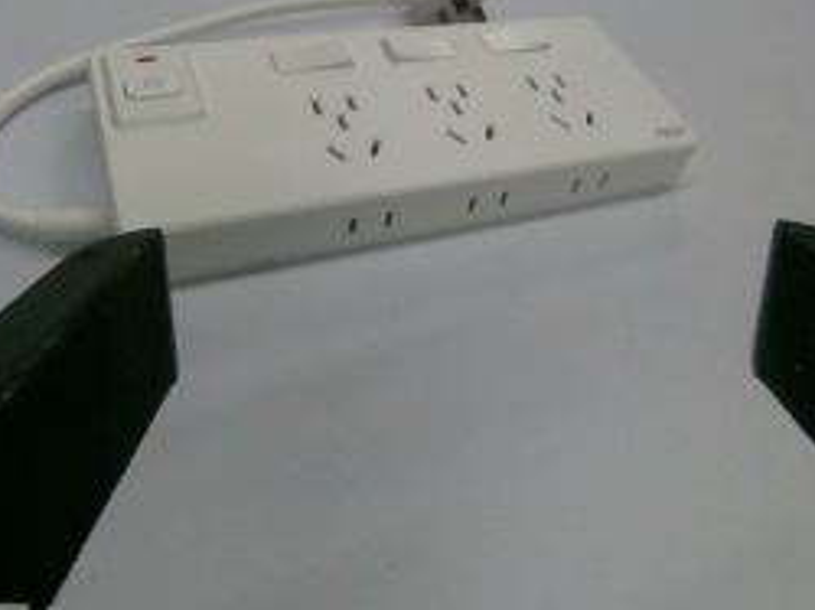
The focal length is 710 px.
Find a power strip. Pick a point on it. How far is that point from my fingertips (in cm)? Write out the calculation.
Where the fingertips would meet: at (452, 266), depth ≈ 11.4 cm
Power strip: at (327, 145), depth ≈ 23.4 cm
Forward = object depth - fingertip depth = 23.4 - 11.4 = 12.0 cm
Right of the fingertips ≈ -3.1 cm
Down from the fingertips ≈ -3.2 cm
Straight-line distance = sqrt(forward^2 + right^2 + down^2) = sqrt(12.0^2 + (-3.1)^2 + (-3.2)^2) = 12.8 cm
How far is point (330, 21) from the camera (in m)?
0.324
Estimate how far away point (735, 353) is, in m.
0.238
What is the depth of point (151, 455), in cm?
18.3
